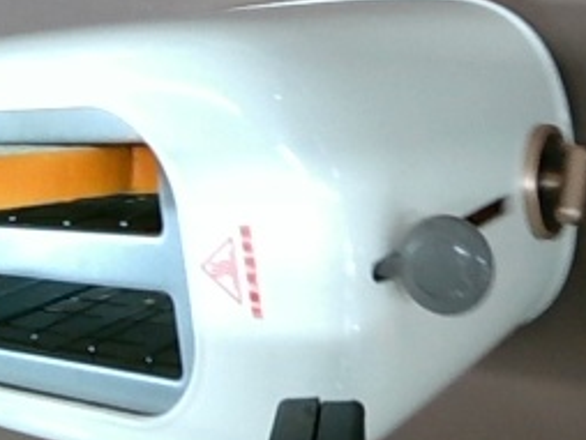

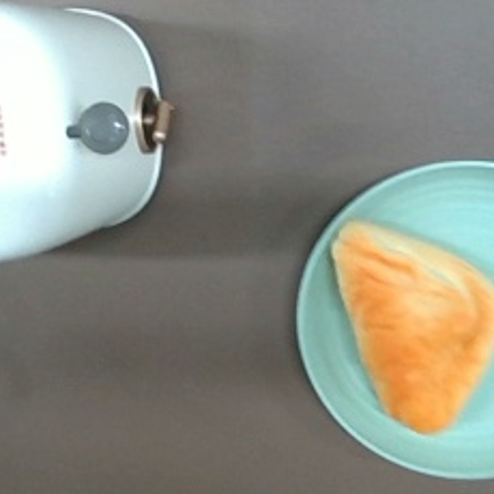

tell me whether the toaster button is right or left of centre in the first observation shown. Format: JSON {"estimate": "right"}
